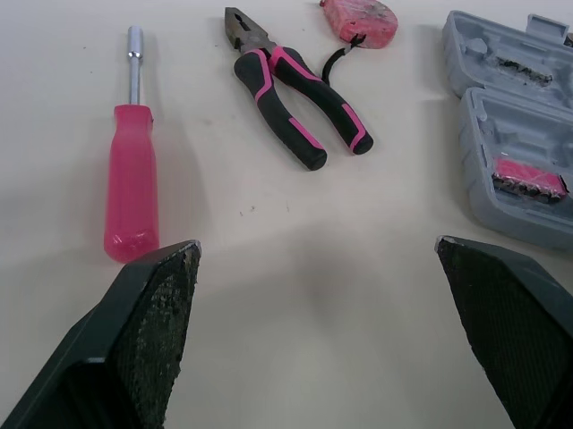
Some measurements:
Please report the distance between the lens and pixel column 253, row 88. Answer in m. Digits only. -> 0.218
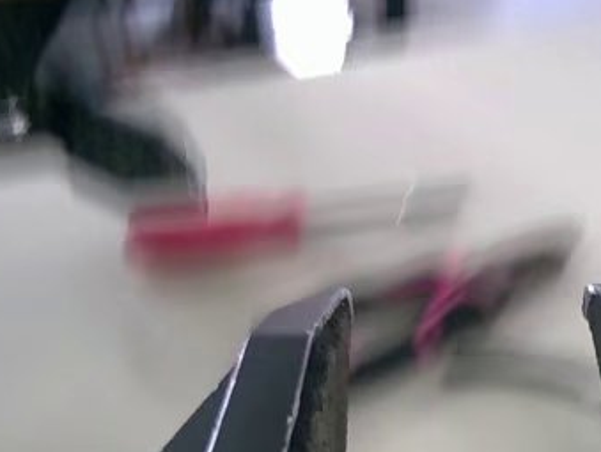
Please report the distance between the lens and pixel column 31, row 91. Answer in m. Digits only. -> 0.233
